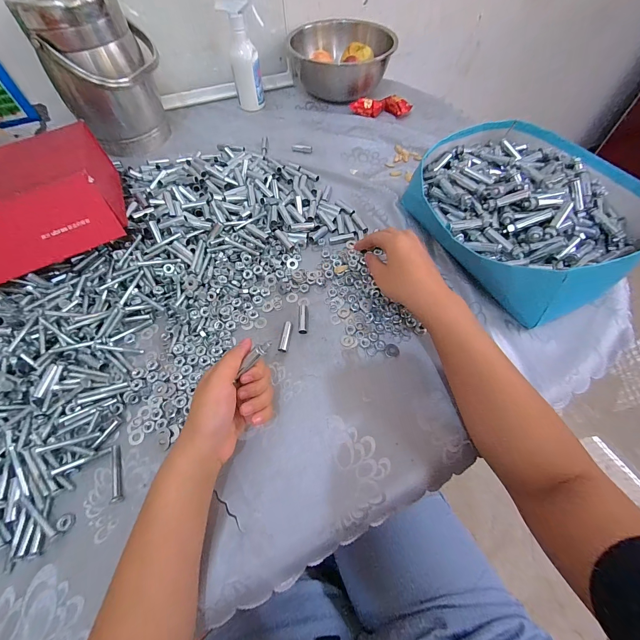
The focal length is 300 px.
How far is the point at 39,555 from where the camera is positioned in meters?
0.277

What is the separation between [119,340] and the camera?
15.21 inches

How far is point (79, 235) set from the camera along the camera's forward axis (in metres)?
0.440

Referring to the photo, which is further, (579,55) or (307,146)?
(579,55)

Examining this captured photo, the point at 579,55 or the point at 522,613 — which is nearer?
the point at 522,613

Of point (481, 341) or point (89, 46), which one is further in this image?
point (89, 46)

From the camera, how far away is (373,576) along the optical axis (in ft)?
1.371

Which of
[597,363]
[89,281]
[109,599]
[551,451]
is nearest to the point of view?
[109,599]

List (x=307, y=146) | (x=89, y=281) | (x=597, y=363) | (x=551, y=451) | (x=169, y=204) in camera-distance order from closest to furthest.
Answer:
(x=551, y=451), (x=597, y=363), (x=89, y=281), (x=169, y=204), (x=307, y=146)

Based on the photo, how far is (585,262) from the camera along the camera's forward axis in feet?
1.159

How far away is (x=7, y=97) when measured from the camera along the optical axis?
0.587 meters

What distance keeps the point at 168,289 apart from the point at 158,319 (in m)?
0.043

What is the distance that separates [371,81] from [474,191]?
455mm

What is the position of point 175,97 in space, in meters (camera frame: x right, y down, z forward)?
(-0.324, -0.499, 0.677)

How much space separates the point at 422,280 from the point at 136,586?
351 millimetres

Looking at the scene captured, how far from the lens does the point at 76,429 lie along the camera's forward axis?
1.088 ft

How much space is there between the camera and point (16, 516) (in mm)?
288

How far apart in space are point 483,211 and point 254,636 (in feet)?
1.992

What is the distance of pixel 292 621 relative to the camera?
1.291 feet

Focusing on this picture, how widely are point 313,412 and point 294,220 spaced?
11.75 inches

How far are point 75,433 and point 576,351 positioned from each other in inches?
23.23

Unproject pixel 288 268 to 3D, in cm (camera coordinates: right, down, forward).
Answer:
(-4.6, -7.5, 44.0)

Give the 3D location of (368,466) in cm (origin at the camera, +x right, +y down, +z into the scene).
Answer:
(5.0, 15.0, 31.0)
